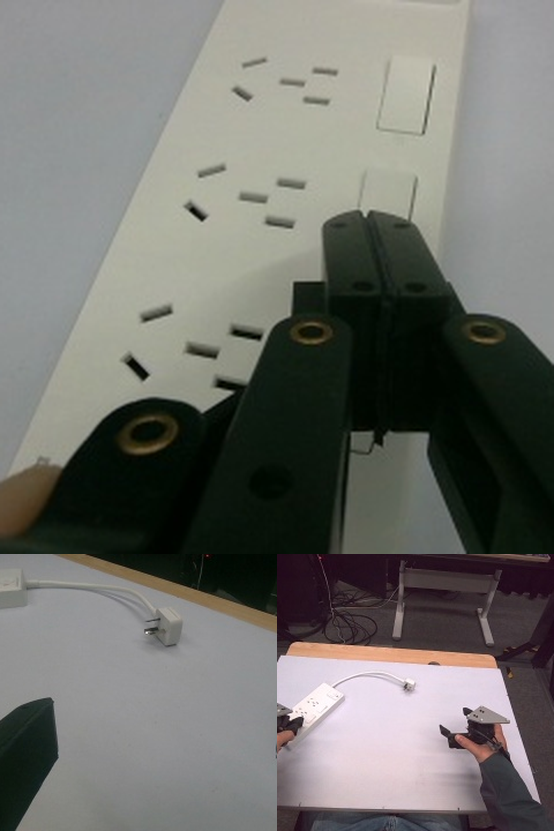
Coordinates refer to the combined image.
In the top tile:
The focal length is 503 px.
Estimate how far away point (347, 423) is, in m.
0.065
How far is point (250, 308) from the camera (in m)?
0.124
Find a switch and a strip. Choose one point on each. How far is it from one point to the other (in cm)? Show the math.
Switch: pixel (389, 192), depth ≈ 13.8 cm
Strip: pixel (222, 232), depth ≈ 13.5 cm
Difference across the image ≈ 4.6 cm
Depth difference = 13.8 − 13.5 = 0.3 cm
Total distance = √(difference across the image² + depth difference²) = √(4.6² + 0.3²) = 4.6 cm
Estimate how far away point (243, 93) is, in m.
0.158
